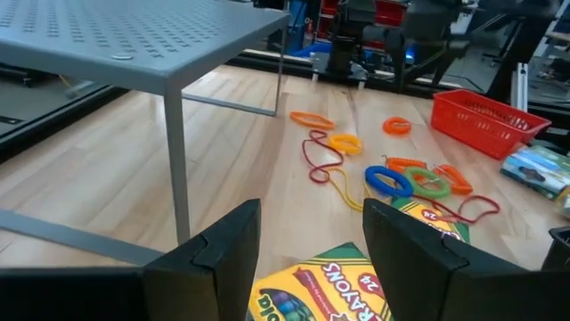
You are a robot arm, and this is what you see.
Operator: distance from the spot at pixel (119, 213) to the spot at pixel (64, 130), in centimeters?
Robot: 19.2
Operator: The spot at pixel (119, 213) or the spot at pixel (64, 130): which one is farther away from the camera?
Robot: spot at pixel (64, 130)
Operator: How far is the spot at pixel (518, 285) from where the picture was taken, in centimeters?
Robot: 4.3
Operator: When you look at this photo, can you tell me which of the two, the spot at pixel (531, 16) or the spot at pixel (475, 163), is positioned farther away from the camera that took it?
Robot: spot at pixel (531, 16)
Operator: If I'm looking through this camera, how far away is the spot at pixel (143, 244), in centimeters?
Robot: 24.1
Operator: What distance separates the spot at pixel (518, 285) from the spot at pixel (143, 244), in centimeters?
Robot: 25.7
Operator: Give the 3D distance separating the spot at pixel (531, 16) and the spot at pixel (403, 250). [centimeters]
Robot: 74.6
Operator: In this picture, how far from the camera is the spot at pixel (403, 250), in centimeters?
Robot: 7.6
